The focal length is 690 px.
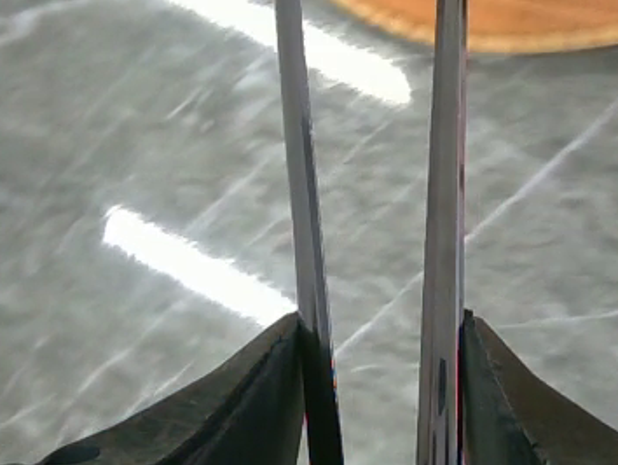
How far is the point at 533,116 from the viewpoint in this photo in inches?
13.68

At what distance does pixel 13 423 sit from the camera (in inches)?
16.86

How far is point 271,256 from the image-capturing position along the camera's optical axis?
0.39m

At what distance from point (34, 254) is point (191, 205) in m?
0.10

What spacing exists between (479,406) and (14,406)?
388 millimetres

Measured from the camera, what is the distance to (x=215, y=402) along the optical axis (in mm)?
97

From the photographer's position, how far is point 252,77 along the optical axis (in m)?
0.38

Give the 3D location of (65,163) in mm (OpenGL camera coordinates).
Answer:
(-136, 39, -410)

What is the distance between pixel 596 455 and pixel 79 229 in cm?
37.7

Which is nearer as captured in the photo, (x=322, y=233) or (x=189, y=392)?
(x=189, y=392)

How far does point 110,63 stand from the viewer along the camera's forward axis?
400 millimetres

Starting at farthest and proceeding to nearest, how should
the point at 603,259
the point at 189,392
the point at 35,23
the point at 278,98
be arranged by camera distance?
the point at 35,23 → the point at 278,98 → the point at 603,259 → the point at 189,392

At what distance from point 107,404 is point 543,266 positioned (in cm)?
26.0

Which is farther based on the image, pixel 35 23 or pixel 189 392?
pixel 35 23

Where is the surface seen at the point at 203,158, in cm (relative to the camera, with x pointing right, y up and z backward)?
(-5.7, 4.1, -39.1)

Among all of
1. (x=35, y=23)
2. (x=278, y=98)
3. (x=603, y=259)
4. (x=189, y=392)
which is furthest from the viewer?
(x=35, y=23)

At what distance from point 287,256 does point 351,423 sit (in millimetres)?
100

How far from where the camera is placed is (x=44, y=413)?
42.3 centimetres

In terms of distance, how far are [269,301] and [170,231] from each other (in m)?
0.07

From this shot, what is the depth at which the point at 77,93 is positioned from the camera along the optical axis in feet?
1.33

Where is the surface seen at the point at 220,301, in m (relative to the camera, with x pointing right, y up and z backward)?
(-0.048, -0.039, -0.393)

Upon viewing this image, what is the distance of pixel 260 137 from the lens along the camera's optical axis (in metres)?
0.38

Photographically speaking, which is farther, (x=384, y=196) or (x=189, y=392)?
(x=384, y=196)
